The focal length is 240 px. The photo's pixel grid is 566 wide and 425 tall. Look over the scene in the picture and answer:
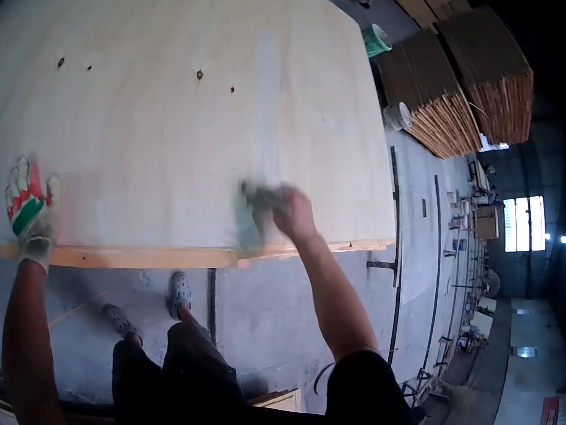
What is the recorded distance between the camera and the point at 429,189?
3446 millimetres

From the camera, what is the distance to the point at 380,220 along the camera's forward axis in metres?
0.84

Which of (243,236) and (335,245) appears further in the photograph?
(335,245)

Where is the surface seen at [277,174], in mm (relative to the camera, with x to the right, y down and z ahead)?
(-14, -92, 573)

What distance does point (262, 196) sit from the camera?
508 millimetres

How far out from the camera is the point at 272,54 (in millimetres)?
587

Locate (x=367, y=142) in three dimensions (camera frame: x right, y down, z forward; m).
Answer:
(0.316, -0.265, 0.820)

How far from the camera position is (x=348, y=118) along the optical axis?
770mm

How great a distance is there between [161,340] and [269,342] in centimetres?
79.9

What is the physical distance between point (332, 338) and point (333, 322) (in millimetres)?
40

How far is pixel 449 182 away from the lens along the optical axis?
4189 millimetres

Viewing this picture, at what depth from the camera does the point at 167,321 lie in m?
1.14

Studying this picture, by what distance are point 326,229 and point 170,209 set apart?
16.40 inches

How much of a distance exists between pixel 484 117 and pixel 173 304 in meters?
3.91

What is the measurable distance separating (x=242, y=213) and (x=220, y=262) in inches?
4.62

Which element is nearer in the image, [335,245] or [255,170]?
[255,170]

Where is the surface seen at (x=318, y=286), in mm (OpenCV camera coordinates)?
(67, 138, 423)

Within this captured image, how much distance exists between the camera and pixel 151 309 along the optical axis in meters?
1.09

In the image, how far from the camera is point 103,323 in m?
0.85

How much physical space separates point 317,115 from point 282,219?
1.292 ft
